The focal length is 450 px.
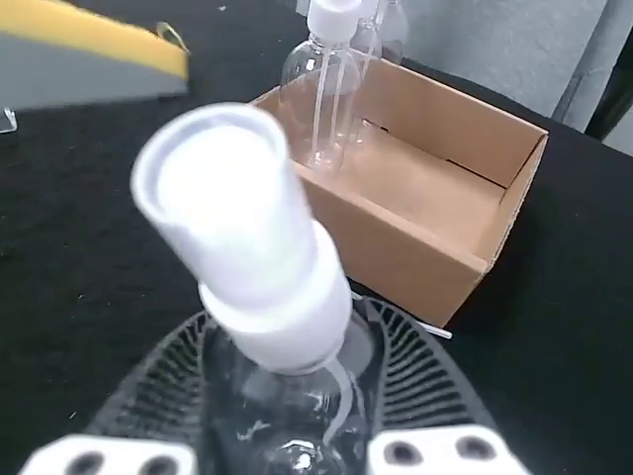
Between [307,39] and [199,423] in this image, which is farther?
[307,39]

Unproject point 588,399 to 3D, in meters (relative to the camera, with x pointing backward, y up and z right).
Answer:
(-0.215, -0.079, 0.132)

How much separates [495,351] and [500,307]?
2.8 centimetres

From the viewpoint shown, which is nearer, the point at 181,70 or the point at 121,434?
the point at 121,434

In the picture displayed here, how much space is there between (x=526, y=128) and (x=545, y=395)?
163 millimetres

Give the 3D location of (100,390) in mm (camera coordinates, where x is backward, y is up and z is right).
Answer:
(-188, -66, -88)

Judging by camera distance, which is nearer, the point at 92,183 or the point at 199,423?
the point at 199,423

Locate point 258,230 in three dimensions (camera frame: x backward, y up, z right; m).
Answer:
(-0.064, 0.000, -0.008)

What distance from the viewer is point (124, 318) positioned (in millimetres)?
210

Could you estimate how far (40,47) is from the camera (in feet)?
0.28

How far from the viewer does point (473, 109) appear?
299 millimetres

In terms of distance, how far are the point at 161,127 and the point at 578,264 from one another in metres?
0.28

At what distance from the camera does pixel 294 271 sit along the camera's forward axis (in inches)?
2.99

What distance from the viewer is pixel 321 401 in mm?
96

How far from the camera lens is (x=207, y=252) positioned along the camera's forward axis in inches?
2.56

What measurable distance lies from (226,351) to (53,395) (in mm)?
128

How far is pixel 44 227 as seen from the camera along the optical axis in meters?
0.24

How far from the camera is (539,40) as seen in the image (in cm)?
50.9

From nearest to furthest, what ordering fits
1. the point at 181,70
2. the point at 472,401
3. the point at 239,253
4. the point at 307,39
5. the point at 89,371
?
1. the point at 239,253
2. the point at 472,401
3. the point at 181,70
4. the point at 89,371
5. the point at 307,39

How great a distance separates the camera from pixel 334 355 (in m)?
0.10

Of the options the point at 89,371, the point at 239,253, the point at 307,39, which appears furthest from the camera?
the point at 307,39

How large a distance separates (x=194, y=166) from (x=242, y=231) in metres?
0.01

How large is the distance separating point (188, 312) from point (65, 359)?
0.178 feet
